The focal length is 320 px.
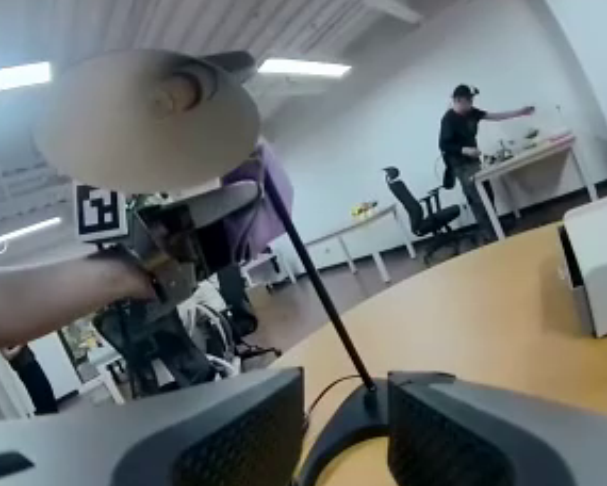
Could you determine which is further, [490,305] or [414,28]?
[414,28]

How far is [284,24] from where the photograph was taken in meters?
2.851

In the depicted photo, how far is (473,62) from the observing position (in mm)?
2797

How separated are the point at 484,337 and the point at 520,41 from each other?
349.4 cm

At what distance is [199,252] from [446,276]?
0.573 m

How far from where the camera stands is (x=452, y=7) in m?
2.690

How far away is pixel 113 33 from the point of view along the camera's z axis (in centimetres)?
205.9

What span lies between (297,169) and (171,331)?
371.3 centimetres

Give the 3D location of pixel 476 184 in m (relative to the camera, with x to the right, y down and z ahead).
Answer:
(1.558, -0.518, 2.612)

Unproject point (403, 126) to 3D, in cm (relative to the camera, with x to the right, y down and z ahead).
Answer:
(121.3, -142.4, 363.7)

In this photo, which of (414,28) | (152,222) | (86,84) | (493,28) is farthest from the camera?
(414,28)

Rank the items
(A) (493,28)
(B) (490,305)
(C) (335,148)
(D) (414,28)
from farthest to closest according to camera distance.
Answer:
1. (C) (335,148)
2. (D) (414,28)
3. (A) (493,28)
4. (B) (490,305)

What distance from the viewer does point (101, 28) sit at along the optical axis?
1951mm

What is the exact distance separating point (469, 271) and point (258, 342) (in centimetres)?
308.6

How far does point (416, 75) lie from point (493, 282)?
353.4cm

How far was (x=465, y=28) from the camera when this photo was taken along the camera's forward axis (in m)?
2.706

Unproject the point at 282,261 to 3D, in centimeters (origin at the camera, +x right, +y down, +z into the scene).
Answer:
(-38.5, 32.7, 579.9)

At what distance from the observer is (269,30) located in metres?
2.870

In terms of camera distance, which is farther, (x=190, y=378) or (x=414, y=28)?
(x=414, y=28)

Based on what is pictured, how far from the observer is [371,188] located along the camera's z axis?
426.5 cm

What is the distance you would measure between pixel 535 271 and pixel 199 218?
1.768ft

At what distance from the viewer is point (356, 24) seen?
3250 millimetres

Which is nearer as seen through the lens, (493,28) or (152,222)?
(152,222)
